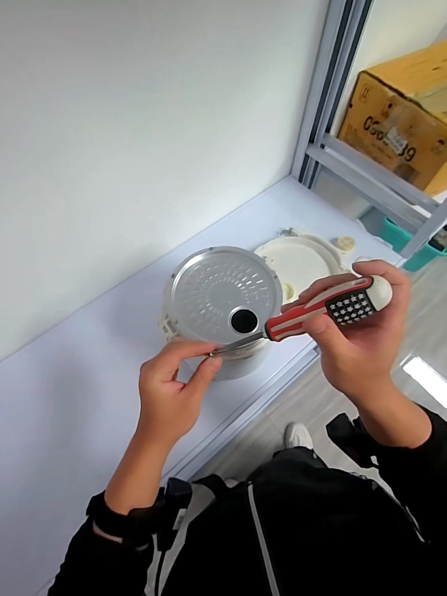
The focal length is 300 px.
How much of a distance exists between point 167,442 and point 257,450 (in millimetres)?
1251

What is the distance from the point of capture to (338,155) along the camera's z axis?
2.819 ft

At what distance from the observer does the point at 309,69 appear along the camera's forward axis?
2.206ft

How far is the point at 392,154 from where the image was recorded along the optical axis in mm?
847

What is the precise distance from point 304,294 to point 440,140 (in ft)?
2.354

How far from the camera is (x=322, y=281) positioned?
0.945ft

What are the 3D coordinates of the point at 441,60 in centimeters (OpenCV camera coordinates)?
(62.4, -68.0, 87.0)

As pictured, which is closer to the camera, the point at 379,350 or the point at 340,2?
the point at 379,350

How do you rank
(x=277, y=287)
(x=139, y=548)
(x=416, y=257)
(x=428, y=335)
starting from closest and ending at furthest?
(x=139, y=548) → (x=277, y=287) → (x=416, y=257) → (x=428, y=335)

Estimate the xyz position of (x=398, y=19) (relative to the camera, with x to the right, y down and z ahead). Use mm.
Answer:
(423, -675, 736)

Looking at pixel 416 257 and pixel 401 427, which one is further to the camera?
pixel 416 257

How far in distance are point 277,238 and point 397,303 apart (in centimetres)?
53.8

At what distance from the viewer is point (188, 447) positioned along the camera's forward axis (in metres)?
0.575

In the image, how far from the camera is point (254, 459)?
1432 millimetres

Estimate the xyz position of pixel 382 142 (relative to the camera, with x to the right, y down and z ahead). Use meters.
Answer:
(0.446, -0.437, 0.855)

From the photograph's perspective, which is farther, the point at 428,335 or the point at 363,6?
the point at 428,335

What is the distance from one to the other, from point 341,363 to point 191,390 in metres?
0.164

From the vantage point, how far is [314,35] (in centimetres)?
61.6

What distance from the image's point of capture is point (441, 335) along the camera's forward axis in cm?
184.7

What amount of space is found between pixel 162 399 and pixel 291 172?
2.647ft

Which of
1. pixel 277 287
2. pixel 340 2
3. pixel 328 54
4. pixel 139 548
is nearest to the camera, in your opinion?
pixel 139 548

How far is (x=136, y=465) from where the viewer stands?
1.072 ft

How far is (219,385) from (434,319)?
1871 mm
